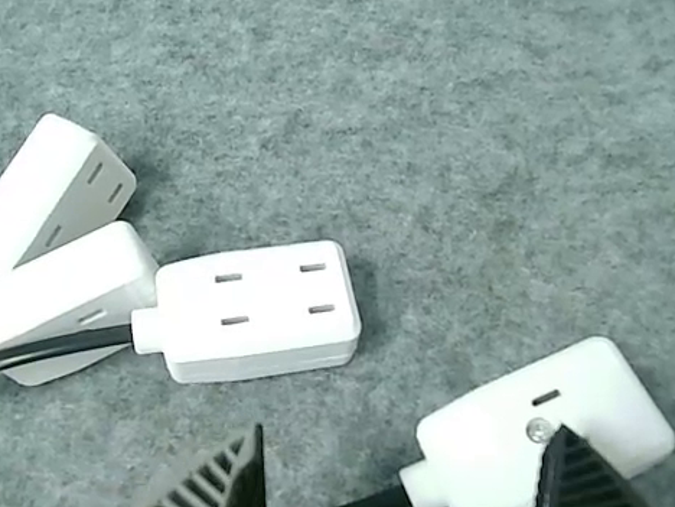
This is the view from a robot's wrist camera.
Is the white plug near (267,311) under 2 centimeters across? Nope.
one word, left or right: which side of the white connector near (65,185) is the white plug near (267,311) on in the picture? Right.
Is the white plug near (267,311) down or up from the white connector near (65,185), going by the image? Down.
